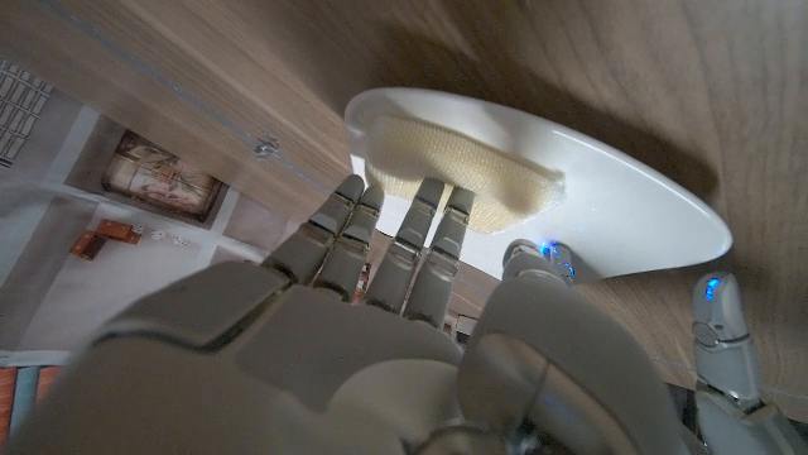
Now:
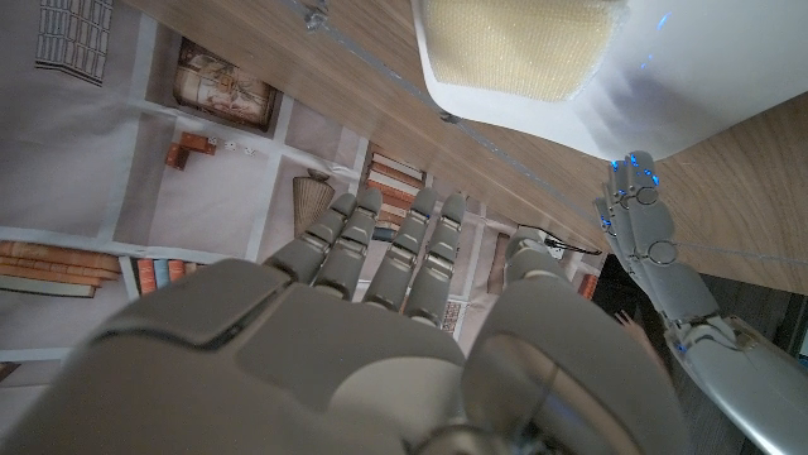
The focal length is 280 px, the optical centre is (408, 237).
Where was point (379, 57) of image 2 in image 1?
[324, 182]
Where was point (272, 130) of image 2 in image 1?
[210, 221]
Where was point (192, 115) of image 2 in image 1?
[118, 202]
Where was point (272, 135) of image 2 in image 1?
[209, 226]
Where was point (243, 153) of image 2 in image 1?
[171, 243]
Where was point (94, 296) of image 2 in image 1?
out of view
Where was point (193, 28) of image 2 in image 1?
[139, 126]
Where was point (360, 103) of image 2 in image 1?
[306, 206]
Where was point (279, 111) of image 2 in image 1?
[222, 203]
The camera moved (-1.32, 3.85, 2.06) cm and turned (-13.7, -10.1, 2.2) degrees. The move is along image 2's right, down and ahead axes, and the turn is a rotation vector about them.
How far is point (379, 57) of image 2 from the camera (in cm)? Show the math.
In image 1: (324, 182)
Lens distortion: small, but non-square pixels can throw off triangulation
Depth by eye: about 27.6 cm
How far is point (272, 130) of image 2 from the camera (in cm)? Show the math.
In image 1: (210, 221)
Lens distortion: small, but non-square pixels can throw off triangulation
Depth by eye: about 48.0 cm
